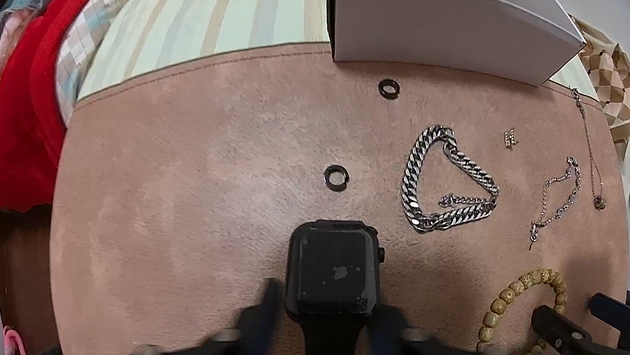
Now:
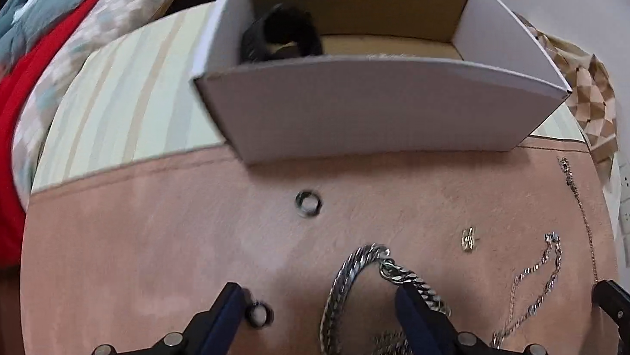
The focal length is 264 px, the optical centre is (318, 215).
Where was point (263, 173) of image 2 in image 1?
[348, 66]
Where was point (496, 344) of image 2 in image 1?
[534, 233]
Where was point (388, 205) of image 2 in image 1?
[449, 101]
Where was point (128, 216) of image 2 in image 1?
[209, 96]
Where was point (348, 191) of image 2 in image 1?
[418, 86]
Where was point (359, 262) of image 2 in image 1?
[431, 136]
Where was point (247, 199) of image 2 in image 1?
[335, 82]
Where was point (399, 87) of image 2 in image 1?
[466, 11]
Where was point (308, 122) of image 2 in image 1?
[398, 24]
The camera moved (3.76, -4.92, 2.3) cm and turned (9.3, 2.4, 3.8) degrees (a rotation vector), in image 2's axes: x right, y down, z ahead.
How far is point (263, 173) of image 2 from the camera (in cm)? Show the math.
Same point in image 1: (348, 66)
Lens distortion: too large to triangulate
Depth ≈ 14.2 cm
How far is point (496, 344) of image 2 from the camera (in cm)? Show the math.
Same point in image 1: (534, 233)
Lens distortion: too large to triangulate
Depth ≈ 11.2 cm
